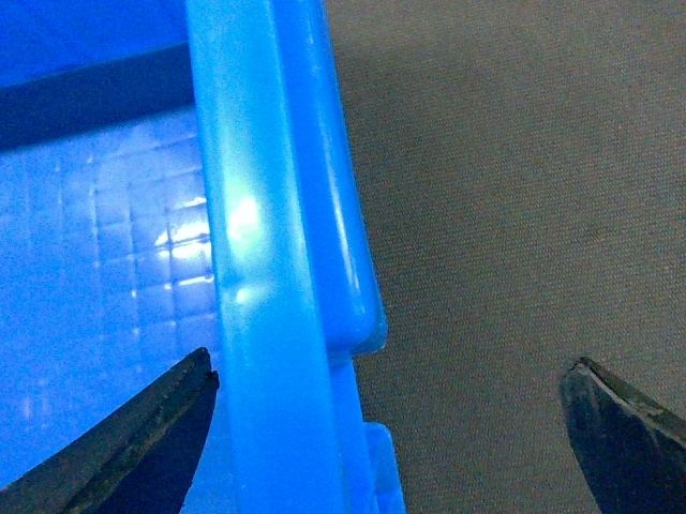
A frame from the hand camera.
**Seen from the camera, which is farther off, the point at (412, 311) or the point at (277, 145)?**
The point at (412, 311)

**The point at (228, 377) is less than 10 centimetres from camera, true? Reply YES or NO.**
YES

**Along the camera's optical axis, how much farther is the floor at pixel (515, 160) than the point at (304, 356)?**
18 centimetres

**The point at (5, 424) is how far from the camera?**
23 centimetres

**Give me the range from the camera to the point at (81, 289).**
24 centimetres

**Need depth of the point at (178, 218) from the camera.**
24 centimetres

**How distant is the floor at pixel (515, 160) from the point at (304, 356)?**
22 centimetres

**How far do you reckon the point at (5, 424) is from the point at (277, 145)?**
26 centimetres

